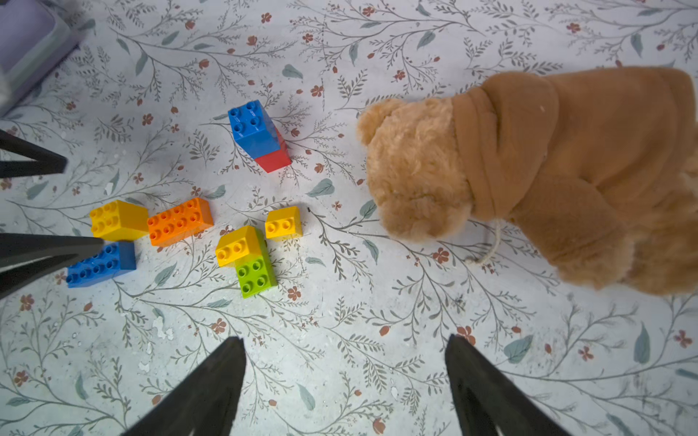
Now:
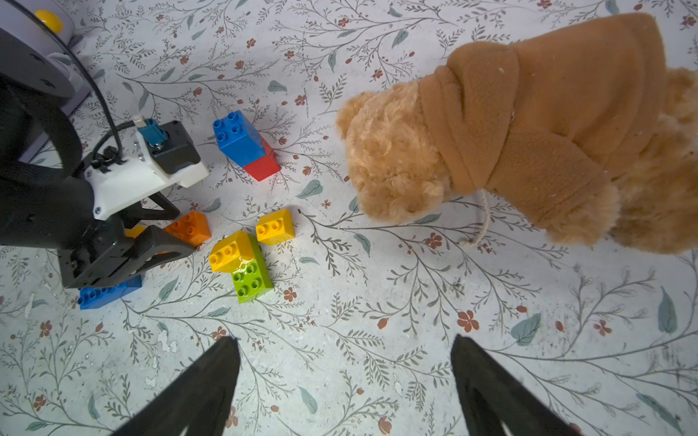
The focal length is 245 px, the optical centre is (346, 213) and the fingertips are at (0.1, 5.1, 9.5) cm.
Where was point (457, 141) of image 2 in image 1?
[488, 173]
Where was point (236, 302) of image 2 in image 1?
[238, 295]
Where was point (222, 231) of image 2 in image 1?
[226, 221]
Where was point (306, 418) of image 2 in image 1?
[303, 413]
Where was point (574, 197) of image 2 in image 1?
[593, 245]
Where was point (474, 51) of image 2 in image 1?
[517, 83]
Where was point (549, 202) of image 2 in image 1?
[568, 245]
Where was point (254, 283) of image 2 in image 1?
[260, 280]
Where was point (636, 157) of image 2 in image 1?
[648, 210]
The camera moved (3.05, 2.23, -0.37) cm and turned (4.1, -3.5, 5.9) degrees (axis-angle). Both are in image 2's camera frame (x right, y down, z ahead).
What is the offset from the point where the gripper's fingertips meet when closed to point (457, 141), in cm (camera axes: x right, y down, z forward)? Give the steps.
Same point in image 1: (488, 173)
Lens distortion: small
With the camera's turn undone = (488, 173) rotated by (-4.1, 3.5, -5.9) degrees = (503, 174)
Shift in x = 503 - 457 = 46 px
Pixels from centre = 503 - 346 = 157 px
Depth = (focal length * move right - pixels from centre * move ahead) / shift = (245 * 3.05 - 157 * (-0.37)) / 46 = (747.25 - (-58.09)) / 46 = 805.34 / 46 = 17.5 cm
Right of the camera: about 8.0 cm
Down from the camera: about -4.8 cm
From the fingertips = (right, down, depth) - fingertips = (8.0, -4.8, 17.5) - (0.1, 5.1, 9.5) = (7.9, -9.9, 8.0) cm
Between the fingers? no
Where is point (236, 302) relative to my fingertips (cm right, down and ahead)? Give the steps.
Same point in image 1: (238, 295)
Lens distortion: small
With the camera's turn undone = (238, 295) rotated by (-4.1, 3.5, -5.9) degrees = (262, 323)
Shift in x = 262 - 236 = 26 px
Pixels from centre = 262 - 346 = -84 px
Depth = (focal length * move right - pixels from centre * move ahead) / shift = (245 * 3.05 - (-84) * (-0.37)) / 26 = (747.25 - 31.08) / 26 = 716.17 / 26 = 27.5 cm
Right of the camera: about -12.4 cm
Down from the camera: about 9.3 cm
From the fingertips = (right, down, depth) - fingertips = (-12.4, 9.3, 27.5) - (0.1, 5.1, 9.5) = (-12.5, 4.2, 18.0) cm
Between the fingers? no
